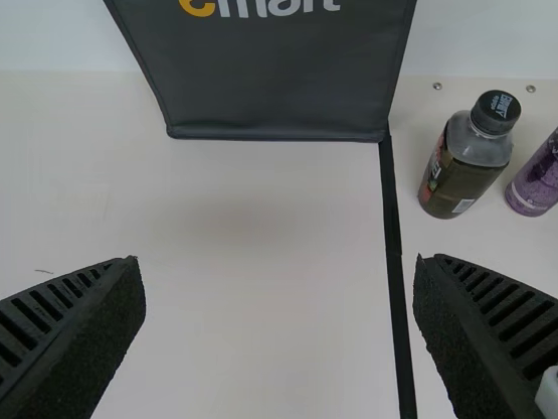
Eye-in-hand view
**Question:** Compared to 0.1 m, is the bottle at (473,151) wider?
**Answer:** no

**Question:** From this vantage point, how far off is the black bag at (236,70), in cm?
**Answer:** 44.6 cm

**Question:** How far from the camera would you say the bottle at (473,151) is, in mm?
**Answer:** 383 mm

